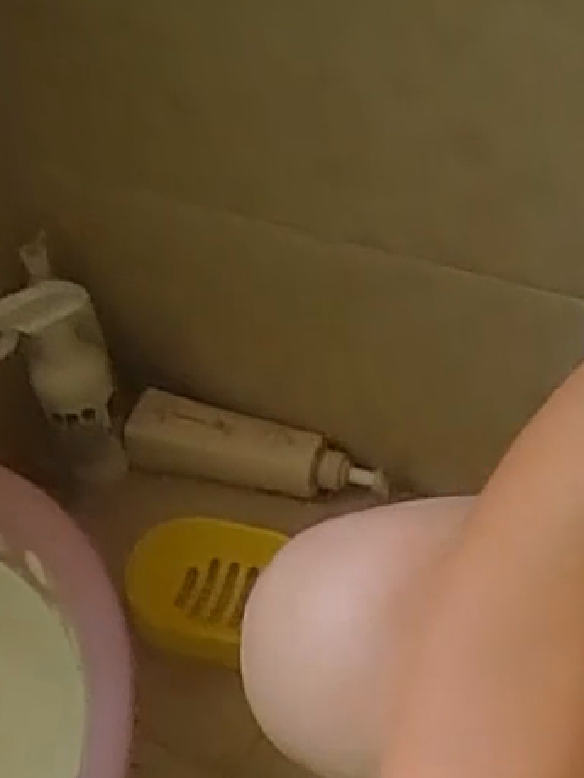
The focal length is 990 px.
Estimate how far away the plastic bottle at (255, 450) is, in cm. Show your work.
Edge pixels: (124, 424), (388, 490)
True size ≈ 26.1 cm
Size in the image = √((388 - 124)² + (490 - 424)²) = 272 px
Distance from the camera = focal length × true size / size in the image = 990 × 26.1 / 272 = 95.0 cm
